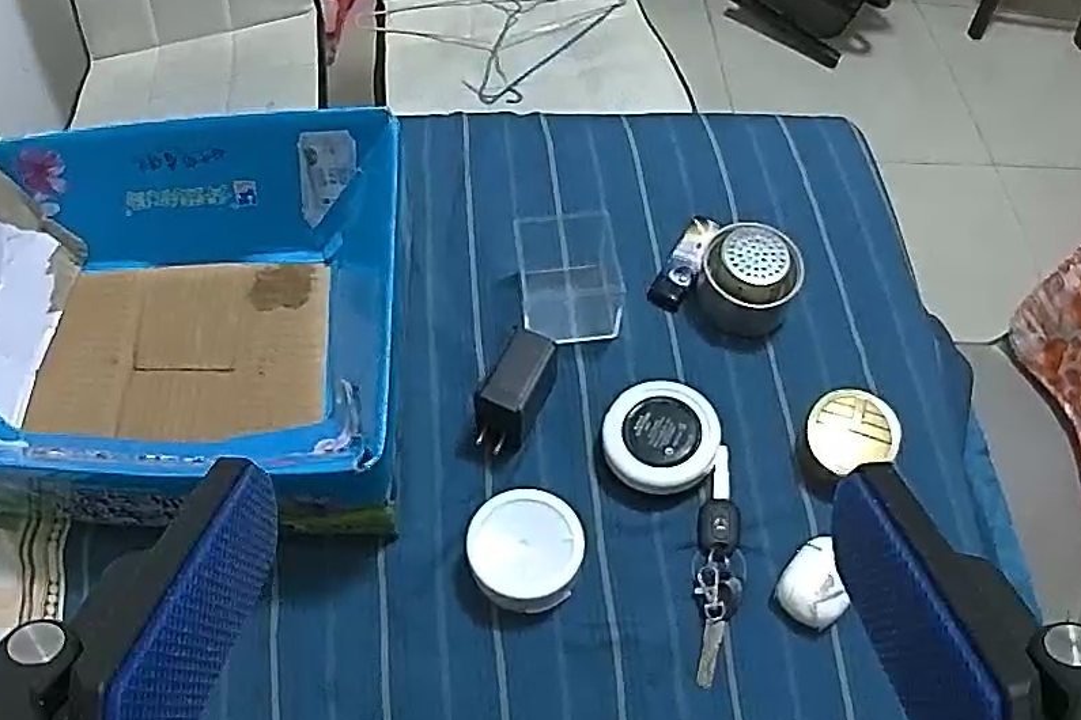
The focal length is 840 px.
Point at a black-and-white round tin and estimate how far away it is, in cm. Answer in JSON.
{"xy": [661, 434], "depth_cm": 51.3}
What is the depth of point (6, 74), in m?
1.21
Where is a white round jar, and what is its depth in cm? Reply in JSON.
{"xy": [522, 549], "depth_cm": 45.8}
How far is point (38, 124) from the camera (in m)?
1.32
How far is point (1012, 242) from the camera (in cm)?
157.4
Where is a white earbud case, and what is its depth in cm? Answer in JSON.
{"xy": [811, 579], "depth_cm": 45.7}
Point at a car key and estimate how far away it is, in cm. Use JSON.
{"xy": [715, 568], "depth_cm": 47.6}
